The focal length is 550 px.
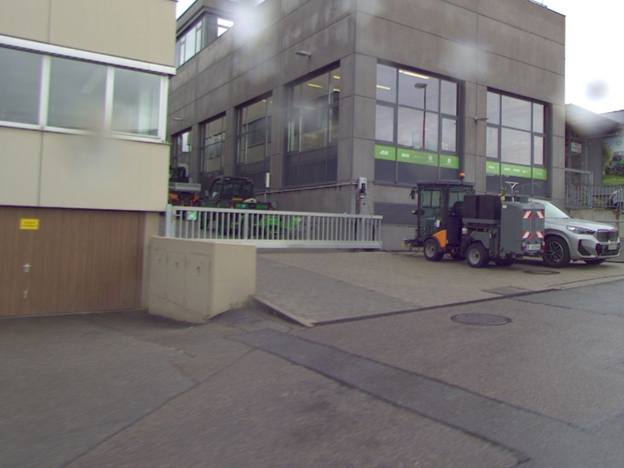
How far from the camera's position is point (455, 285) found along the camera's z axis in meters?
9.55

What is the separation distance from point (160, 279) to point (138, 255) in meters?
2.35

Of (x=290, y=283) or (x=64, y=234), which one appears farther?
(x=64, y=234)

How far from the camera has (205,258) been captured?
8471 mm

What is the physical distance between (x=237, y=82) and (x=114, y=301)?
12856 millimetres

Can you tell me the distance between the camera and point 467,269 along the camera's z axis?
11698mm

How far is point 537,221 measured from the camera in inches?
449

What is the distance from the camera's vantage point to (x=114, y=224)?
1252 centimetres

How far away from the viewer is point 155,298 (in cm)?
1097

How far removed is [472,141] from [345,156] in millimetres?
4897

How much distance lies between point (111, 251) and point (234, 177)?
7.42 m

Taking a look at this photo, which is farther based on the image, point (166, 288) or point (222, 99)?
point (222, 99)

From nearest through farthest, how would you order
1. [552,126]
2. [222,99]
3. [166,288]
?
[166,288], [552,126], [222,99]

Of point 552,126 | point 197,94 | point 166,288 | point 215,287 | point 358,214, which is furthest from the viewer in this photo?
point 197,94

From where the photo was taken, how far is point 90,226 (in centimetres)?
1230

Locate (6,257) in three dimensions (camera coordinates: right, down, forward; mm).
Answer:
(-5952, 410, 11546)

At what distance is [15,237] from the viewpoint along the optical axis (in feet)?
38.1

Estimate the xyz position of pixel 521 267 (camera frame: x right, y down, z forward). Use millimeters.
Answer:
(4781, 729, 12118)

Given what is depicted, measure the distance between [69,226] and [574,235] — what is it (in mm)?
10887

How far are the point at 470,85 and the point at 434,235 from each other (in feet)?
22.1

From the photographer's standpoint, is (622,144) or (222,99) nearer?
(222,99)

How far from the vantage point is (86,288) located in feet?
40.3

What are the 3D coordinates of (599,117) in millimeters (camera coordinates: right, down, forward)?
(15247, -5916, 27332)
